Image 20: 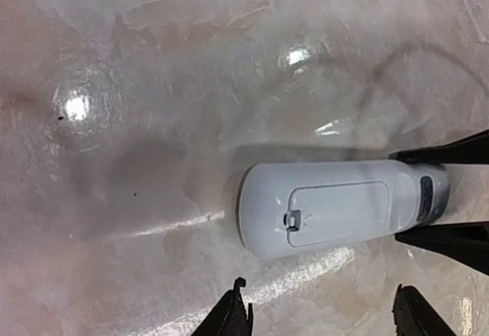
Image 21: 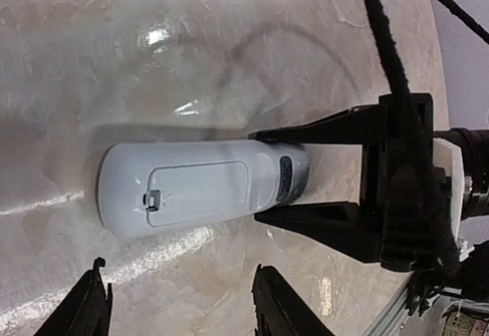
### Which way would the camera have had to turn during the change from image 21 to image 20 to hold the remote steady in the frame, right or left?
Right.

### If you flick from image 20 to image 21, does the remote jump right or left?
Left.

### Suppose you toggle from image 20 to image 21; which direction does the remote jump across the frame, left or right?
Left.

